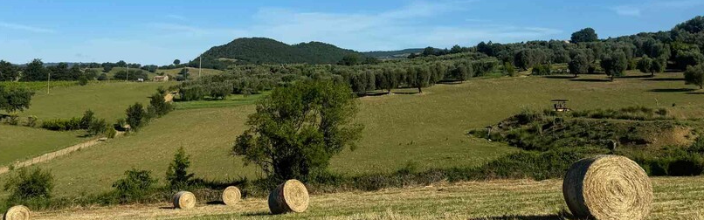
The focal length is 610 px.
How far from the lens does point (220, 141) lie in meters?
68.1

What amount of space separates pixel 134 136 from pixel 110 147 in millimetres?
11241

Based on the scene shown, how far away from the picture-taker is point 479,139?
2346 inches

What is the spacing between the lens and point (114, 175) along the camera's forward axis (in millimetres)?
47790

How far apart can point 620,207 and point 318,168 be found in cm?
2264

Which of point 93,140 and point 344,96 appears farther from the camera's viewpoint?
point 93,140

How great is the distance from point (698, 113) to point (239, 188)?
4871 centimetres

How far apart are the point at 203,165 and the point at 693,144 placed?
37762 millimetres

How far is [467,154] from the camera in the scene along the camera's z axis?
4977cm

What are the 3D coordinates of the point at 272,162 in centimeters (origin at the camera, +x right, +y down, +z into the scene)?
(-447, 296, 3449)

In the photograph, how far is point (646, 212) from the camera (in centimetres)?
1229

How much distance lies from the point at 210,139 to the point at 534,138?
36.7m

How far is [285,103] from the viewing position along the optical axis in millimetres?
34794

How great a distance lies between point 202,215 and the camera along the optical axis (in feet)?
72.8

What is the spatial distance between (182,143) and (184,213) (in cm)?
4637

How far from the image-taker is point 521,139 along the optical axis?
5557 centimetres

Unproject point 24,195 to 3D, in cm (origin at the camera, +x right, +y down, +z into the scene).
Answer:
(-1813, 476, 3422)

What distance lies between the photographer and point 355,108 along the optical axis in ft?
120

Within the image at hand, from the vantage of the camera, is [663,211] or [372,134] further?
[372,134]

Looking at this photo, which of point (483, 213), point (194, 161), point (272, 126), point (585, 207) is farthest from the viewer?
point (194, 161)

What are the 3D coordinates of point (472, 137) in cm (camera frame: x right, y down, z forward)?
(1193, 274, 6092)

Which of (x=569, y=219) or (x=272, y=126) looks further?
(x=272, y=126)

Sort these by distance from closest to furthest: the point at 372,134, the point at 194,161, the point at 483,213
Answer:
1. the point at 483,213
2. the point at 194,161
3. the point at 372,134
